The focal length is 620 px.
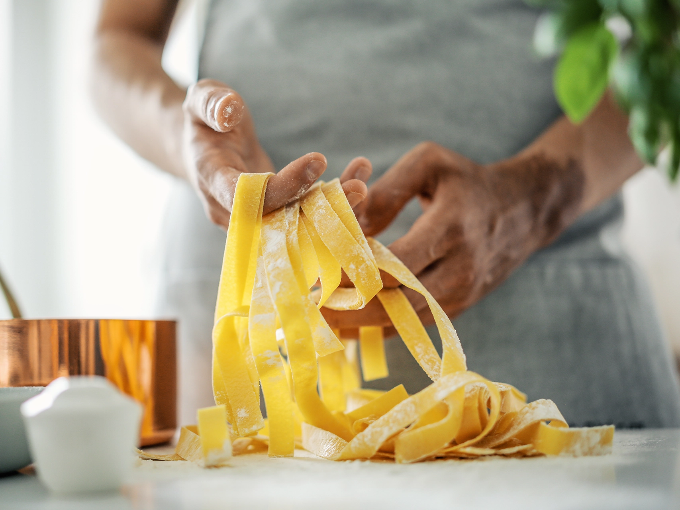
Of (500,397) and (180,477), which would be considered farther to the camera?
(500,397)

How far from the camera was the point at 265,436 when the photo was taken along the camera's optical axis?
0.39m

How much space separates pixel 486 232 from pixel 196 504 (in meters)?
0.37

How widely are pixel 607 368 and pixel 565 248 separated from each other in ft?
0.42

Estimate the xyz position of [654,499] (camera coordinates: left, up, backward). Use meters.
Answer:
(-0.11, -0.09, -0.23)

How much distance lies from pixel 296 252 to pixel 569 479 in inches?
6.8

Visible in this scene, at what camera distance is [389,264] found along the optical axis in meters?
0.38

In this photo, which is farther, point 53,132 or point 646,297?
point 53,132

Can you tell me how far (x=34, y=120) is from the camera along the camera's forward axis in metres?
2.25

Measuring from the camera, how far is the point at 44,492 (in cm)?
26

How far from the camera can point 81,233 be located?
2195 millimetres

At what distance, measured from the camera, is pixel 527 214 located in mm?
573

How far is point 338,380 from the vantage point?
1.39 feet

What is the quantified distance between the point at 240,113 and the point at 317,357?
16cm

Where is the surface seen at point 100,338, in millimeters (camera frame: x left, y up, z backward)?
(157, -54, -404)

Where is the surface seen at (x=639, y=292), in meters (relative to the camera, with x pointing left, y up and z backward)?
(-0.32, -0.04, -0.67)

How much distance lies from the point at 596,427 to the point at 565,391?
12.7 inches

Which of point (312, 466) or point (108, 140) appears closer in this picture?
point (312, 466)

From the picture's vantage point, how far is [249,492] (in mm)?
244

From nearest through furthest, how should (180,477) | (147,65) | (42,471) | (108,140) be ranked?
(42,471) → (180,477) → (147,65) → (108,140)

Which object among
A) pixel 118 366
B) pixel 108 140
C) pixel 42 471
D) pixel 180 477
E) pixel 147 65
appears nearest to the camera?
pixel 42 471

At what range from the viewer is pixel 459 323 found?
61 cm

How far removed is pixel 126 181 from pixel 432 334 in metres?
1.72
